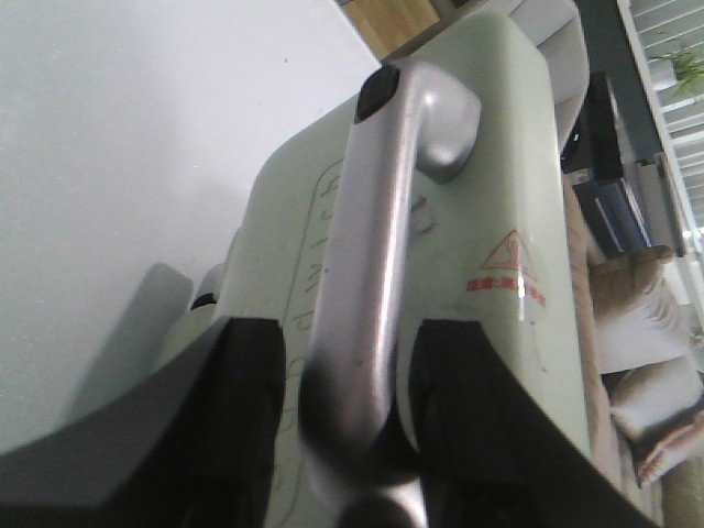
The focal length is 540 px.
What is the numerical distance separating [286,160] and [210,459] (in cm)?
20.3

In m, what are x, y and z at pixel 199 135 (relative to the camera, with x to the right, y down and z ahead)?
(-0.111, -0.075, 0.391)

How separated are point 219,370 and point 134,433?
0.081 ft

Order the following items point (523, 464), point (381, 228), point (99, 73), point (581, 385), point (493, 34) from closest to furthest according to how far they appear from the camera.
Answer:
1. point (523, 464)
2. point (381, 228)
3. point (581, 385)
4. point (493, 34)
5. point (99, 73)

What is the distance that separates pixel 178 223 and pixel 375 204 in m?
0.261

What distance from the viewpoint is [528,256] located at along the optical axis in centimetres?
15.0

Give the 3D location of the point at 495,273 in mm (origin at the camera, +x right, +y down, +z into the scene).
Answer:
(38, 9, 144)

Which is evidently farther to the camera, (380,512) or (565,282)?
(565,282)

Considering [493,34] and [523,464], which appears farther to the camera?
[493,34]

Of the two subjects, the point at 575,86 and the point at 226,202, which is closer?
the point at 226,202

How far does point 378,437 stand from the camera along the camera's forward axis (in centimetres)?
9.9

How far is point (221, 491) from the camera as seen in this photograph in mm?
73

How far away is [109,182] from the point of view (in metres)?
0.323

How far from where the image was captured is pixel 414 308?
15.3 centimetres

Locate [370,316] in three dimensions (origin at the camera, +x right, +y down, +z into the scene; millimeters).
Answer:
(4, 16, 110)

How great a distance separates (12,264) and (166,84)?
167 millimetres

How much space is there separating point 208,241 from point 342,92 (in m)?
0.269

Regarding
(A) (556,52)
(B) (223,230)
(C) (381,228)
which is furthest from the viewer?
(A) (556,52)

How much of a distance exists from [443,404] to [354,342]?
27 mm

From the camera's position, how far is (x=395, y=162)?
0.439 ft

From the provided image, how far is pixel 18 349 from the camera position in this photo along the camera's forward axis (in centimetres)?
26.1

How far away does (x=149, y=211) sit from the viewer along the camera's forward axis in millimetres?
340

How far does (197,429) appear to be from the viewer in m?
0.081
